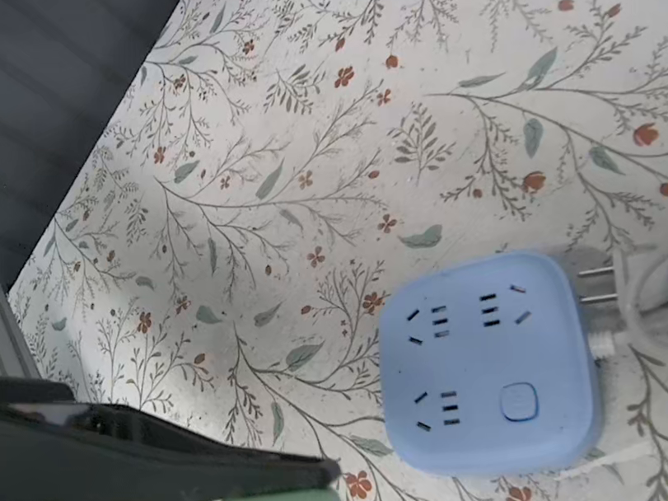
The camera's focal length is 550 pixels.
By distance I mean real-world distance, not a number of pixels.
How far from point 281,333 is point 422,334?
Close to 12.2cm.

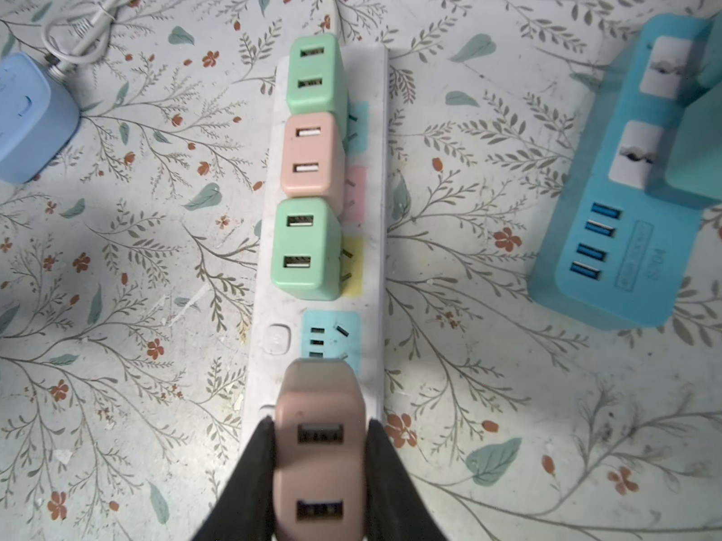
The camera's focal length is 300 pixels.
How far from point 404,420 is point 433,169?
Close to 15.2cm.

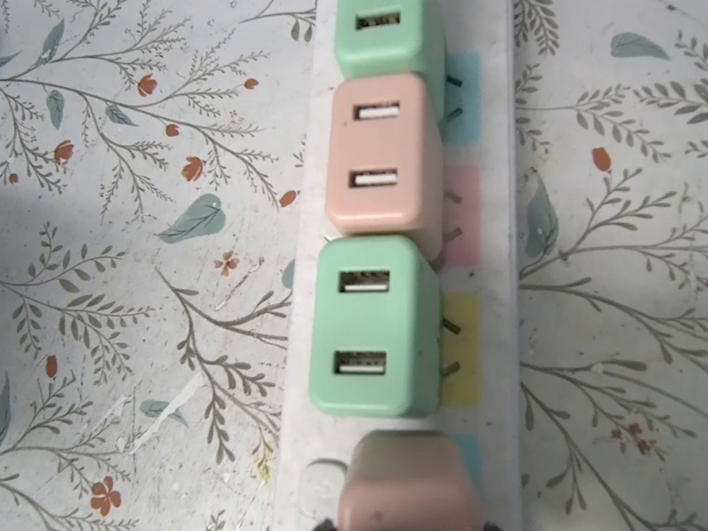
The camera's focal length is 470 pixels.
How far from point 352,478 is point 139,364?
Close to 15.7cm.

